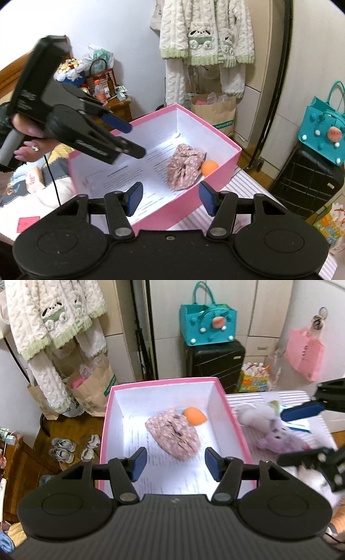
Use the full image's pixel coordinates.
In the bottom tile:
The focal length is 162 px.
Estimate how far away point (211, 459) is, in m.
0.124
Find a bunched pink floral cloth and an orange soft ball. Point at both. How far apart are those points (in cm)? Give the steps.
Bunched pink floral cloth: pixel (172, 437), depth ≈ 30.9 cm
Orange soft ball: pixel (194, 418), depth ≈ 33.6 cm
Offset across the image ≈ 5.8 cm
Depth offset = 33.6 - 30.9 = 2.7 cm
Total distance = √(offset across the image² + depth offset²) = √(5.8² + 2.7²) = 6.4 cm
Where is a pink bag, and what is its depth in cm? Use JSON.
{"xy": [306, 353], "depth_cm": 72.8}
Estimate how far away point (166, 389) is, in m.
0.312
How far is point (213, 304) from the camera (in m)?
0.773
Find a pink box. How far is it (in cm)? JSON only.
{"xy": [107, 418], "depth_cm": 24.8}
